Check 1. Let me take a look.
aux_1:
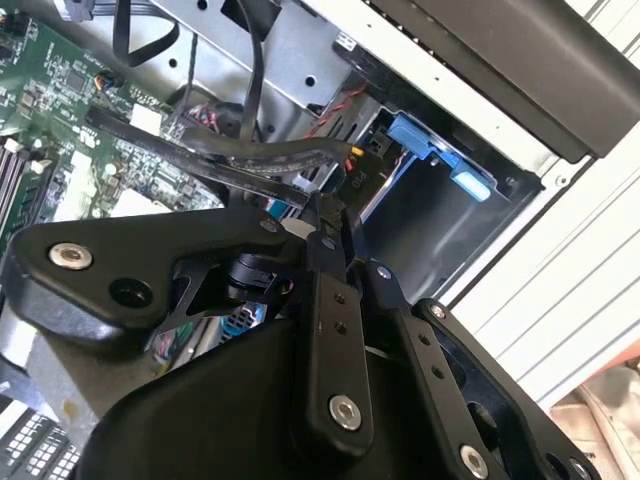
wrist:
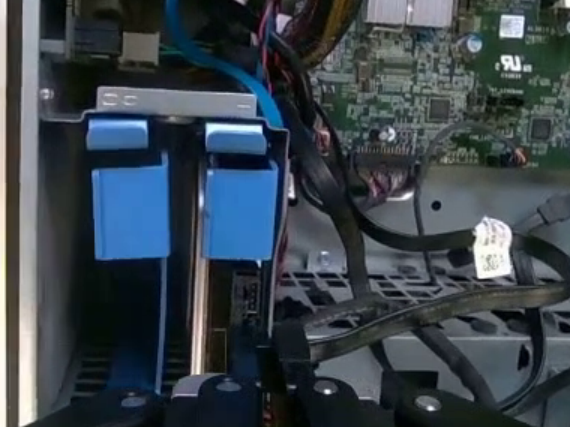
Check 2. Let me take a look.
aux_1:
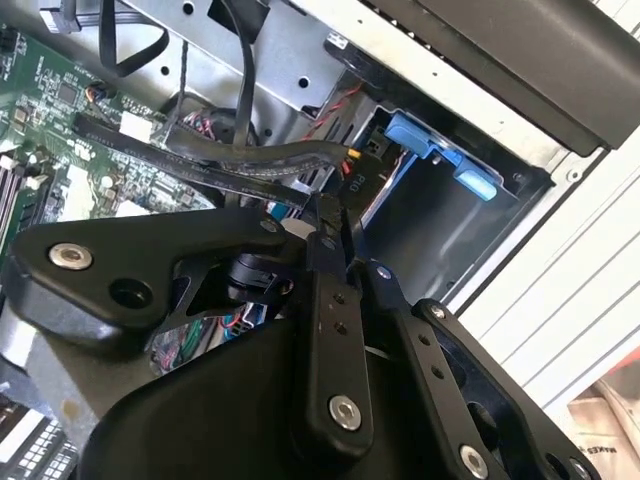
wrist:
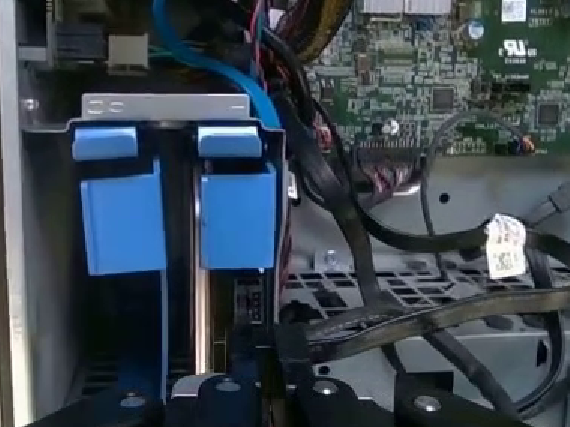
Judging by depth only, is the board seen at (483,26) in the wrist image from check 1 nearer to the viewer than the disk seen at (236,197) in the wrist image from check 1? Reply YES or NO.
NO
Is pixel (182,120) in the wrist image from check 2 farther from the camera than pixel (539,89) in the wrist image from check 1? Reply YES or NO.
NO
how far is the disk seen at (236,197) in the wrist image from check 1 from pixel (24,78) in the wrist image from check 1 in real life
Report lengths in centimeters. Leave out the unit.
6.5
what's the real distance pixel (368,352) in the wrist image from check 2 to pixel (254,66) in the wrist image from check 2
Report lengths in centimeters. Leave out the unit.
11.9
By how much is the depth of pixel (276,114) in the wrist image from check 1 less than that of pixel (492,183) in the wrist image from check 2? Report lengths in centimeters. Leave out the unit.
12.3
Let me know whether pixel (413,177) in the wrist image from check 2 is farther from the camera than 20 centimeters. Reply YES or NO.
YES
